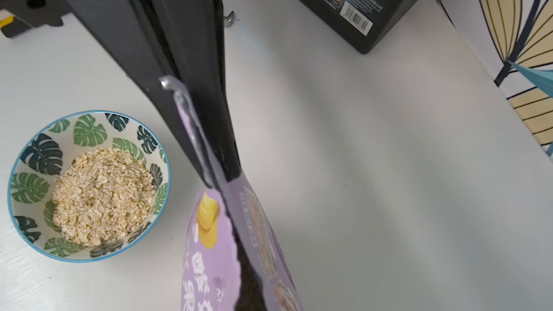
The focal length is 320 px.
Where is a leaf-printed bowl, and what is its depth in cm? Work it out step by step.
Pixel: (76, 133)
Edge pixels: (83, 261), (94, 111)
Span in the image = √((94 - 83)² + (261 - 111)²) = 150 px
Physical span ≈ 12.0 cm
Depth = focal length · physical span / span in the image = 320 · 12.0 / 150 = 25.6 cm
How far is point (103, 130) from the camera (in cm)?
28.7
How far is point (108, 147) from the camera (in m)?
0.300
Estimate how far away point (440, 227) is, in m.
0.356
